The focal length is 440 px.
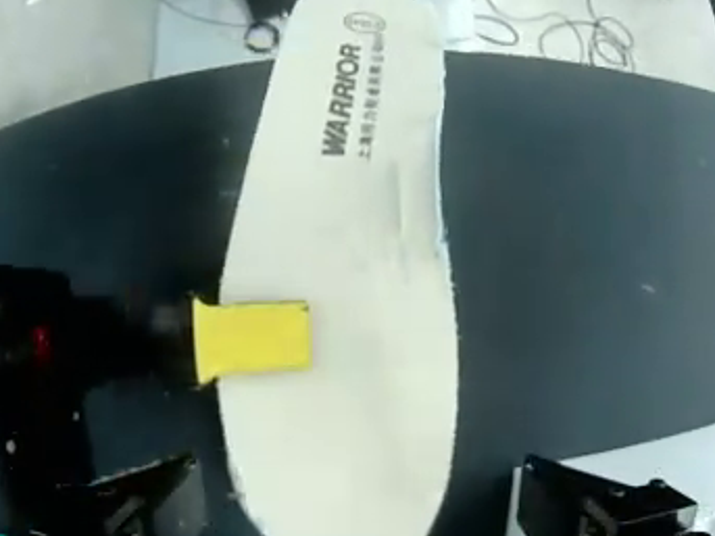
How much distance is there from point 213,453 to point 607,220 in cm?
41.2

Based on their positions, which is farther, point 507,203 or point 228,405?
point 507,203

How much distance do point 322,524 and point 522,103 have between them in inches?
13.39

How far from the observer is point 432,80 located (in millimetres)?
160

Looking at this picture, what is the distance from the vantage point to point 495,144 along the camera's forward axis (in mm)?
339

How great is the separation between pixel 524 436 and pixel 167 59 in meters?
1.085

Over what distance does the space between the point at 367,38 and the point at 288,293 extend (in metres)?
0.107

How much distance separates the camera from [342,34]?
16.3 centimetres

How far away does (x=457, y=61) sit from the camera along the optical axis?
0.332 metres

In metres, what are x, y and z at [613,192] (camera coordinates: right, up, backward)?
(0.228, 0.072, -0.344)

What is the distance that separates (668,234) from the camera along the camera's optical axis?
0.348m

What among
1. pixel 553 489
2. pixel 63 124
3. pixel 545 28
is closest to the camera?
pixel 553 489

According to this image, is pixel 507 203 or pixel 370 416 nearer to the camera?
pixel 370 416

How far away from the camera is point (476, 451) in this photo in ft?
1.192

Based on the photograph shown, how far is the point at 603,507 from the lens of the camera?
64 mm

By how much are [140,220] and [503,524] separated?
1.463ft

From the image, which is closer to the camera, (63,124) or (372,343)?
(372,343)

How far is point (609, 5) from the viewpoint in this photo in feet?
3.456

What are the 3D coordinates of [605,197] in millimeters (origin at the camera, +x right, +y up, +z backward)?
(219, 67, -344)

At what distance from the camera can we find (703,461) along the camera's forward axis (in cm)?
30.3

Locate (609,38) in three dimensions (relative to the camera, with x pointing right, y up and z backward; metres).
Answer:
(0.765, 0.727, -1.063)

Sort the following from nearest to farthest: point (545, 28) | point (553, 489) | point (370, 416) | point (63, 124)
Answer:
1. point (553, 489)
2. point (370, 416)
3. point (63, 124)
4. point (545, 28)

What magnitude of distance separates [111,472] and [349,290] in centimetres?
38.0
